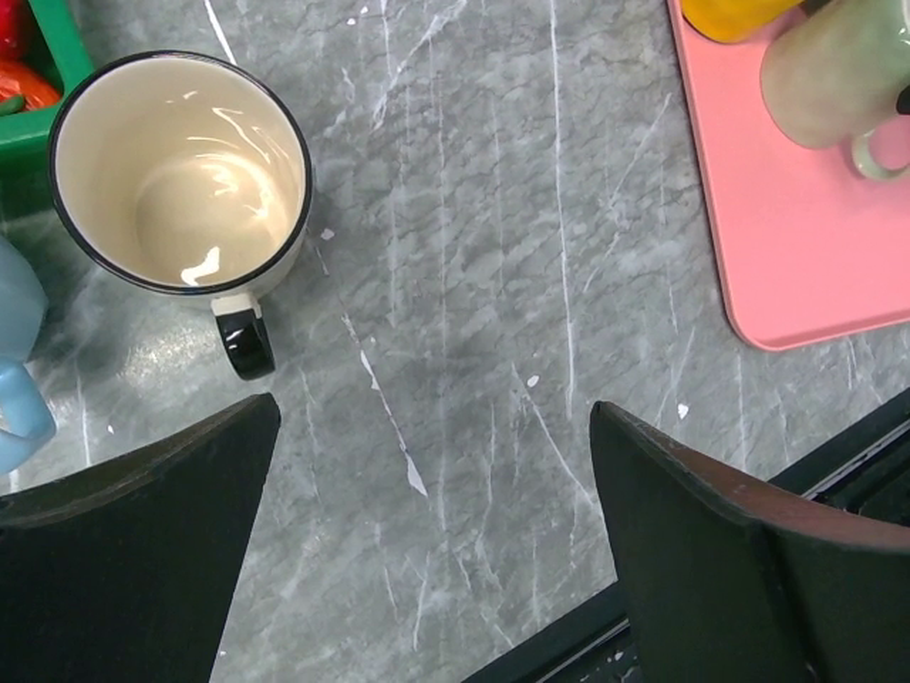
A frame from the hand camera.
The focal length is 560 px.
How much more must the gripper move forward for its fingers to be level with the pink tray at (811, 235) (meters)? A rough figure will do. Number only.
Answer: 0.23
Report the distance the black-rimmed cream mug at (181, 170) lies ahead of the fingertips along the gripper's heading. Answer in meters. A rough figure will do. Number only.
Answer: 0.16
Left of the end effector or right of it, where's the pink tray?
Answer: right
Whether the black-rimmed cream mug is to the gripper's right. Yes or no?
Answer: no
